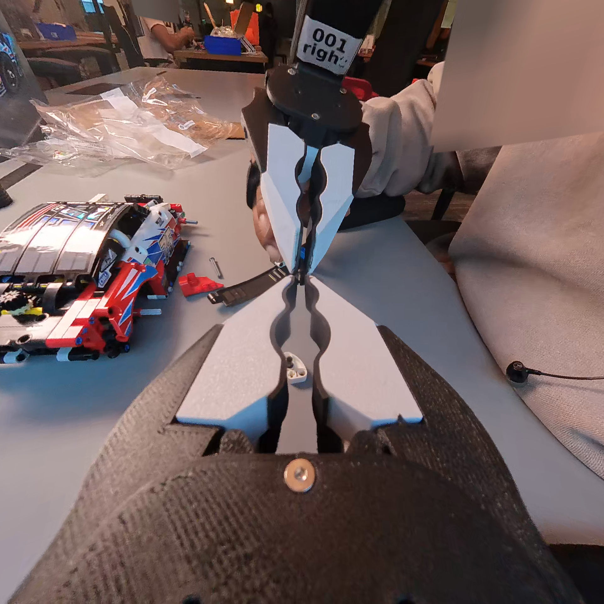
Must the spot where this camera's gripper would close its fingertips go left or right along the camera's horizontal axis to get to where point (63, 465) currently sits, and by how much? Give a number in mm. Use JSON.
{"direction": "left", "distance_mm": 139}

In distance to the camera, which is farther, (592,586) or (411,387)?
(592,586)

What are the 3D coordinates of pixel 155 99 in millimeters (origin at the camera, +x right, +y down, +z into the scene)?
(-299, -413, 517)

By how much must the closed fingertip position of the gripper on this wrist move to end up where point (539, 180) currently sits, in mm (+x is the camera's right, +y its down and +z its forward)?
(189, -83, 49)

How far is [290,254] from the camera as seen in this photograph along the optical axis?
0.496 ft

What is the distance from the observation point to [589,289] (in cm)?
16.6

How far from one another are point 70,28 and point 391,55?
326.0 cm

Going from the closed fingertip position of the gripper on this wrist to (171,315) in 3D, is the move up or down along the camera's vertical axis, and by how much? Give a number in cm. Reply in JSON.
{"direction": "down", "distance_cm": 2.6}

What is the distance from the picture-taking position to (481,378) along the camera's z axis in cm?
20.3

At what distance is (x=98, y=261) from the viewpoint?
182 mm

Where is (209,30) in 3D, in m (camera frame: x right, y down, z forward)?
(-1.138, -3.330, 3.103)

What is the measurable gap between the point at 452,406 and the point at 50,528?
19.9 cm

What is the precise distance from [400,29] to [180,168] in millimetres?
1161

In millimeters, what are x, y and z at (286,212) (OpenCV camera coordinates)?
(-9, -54, 153)

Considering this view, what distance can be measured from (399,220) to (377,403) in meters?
0.366

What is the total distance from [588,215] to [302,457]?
0.245 meters

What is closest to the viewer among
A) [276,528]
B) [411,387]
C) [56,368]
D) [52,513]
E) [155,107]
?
[276,528]

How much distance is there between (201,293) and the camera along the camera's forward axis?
25.1 cm

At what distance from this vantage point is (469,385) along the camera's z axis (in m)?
0.198

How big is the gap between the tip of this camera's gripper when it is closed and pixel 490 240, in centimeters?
20.1

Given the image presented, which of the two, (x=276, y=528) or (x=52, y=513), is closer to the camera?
(x=276, y=528)

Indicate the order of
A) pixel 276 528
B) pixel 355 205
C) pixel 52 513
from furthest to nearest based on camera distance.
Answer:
pixel 355 205
pixel 52 513
pixel 276 528

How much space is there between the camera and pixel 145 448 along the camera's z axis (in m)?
0.058

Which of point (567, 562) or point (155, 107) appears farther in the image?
point (155, 107)

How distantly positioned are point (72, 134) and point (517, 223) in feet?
2.119

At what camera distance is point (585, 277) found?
16.9cm

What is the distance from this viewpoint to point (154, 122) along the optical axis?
0.491 meters
